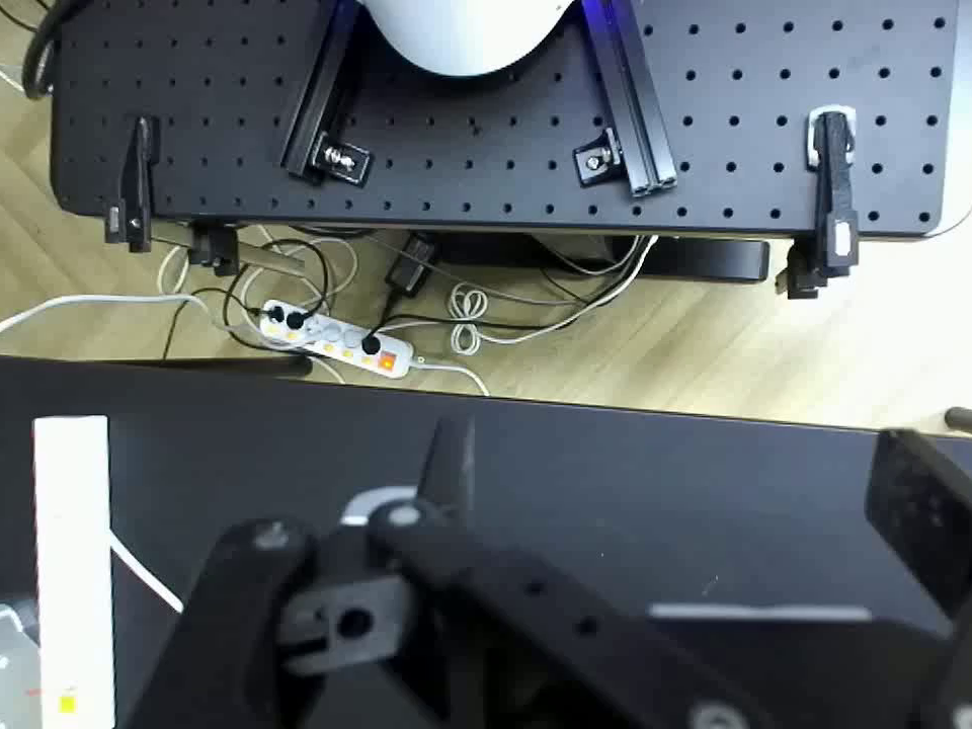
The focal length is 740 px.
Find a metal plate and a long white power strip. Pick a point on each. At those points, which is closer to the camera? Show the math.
Metal plate: at (191, 62), depth ≈ 59.5 cm
Long white power strip: at (70, 438), depth ≈ 76.8 cm
Comparison: 59.5 < 76.8
Closer to the camera: metal plate
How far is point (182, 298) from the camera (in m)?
1.72
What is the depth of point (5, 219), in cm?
214.7
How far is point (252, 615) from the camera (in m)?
0.09
